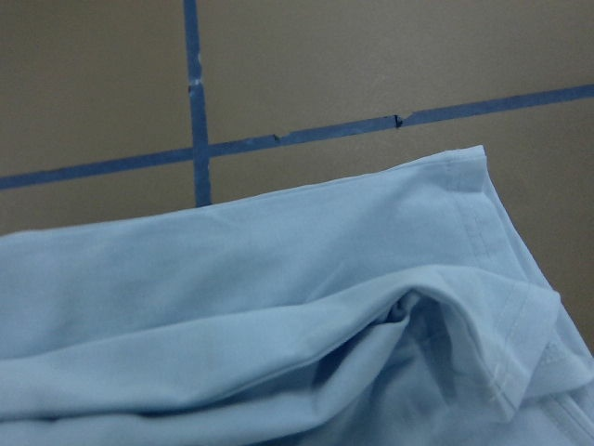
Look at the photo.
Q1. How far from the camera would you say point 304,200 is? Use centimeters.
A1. 23.9 centimeters

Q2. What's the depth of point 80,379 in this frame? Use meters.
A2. 0.201 meters

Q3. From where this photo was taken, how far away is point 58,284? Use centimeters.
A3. 22.6 centimeters

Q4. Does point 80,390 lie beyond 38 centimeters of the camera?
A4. no

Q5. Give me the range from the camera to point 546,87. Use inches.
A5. 10.9 inches

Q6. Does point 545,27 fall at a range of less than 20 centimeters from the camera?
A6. no

